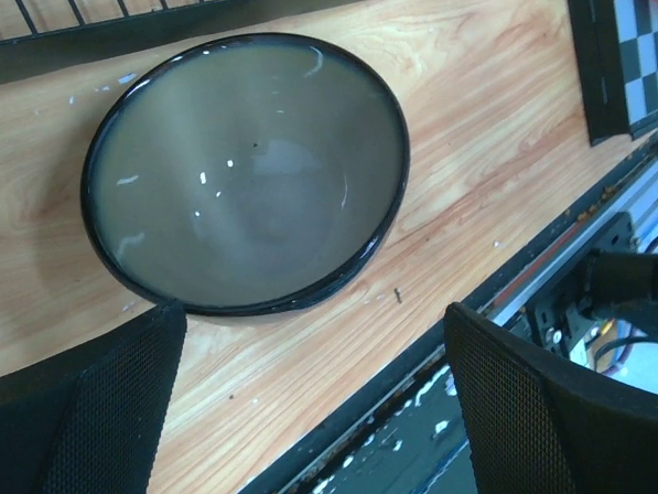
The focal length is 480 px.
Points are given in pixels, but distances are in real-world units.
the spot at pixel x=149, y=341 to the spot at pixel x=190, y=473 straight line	15.0 centimetres
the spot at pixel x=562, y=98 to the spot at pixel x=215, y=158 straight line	36.3 centimetres
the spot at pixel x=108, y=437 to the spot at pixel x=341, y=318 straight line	20.2 centimetres
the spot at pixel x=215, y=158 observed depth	20.0 centimetres
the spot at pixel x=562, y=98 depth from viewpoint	43.5 centimetres
